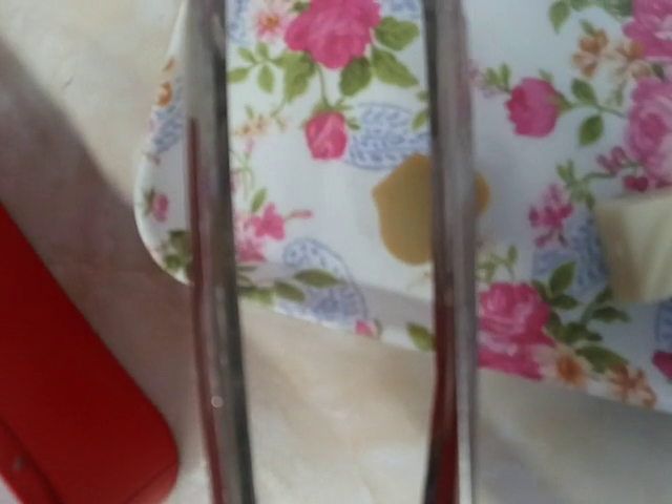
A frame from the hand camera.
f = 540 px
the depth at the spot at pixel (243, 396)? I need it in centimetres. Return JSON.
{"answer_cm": 14.6}
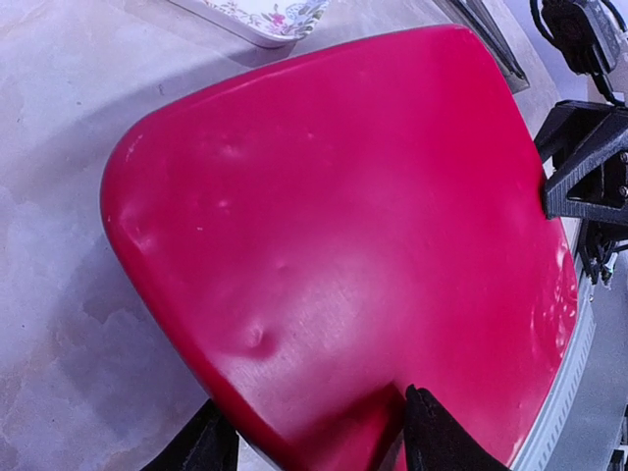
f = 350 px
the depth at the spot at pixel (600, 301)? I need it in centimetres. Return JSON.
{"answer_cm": 36.3}
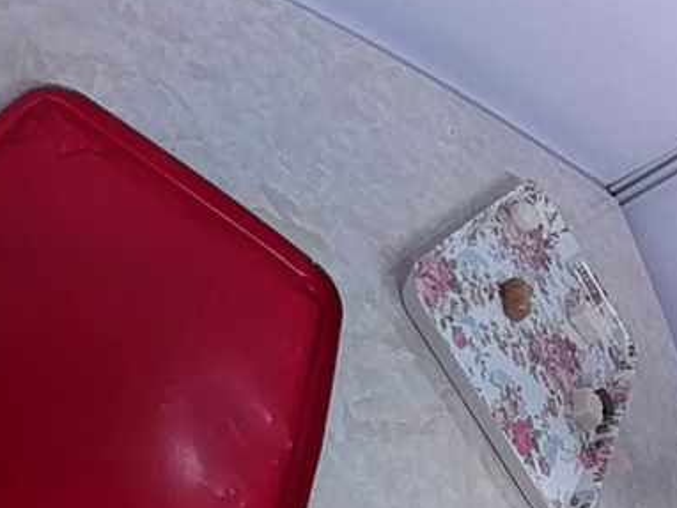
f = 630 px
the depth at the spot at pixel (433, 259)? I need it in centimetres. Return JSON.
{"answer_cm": 41.2}
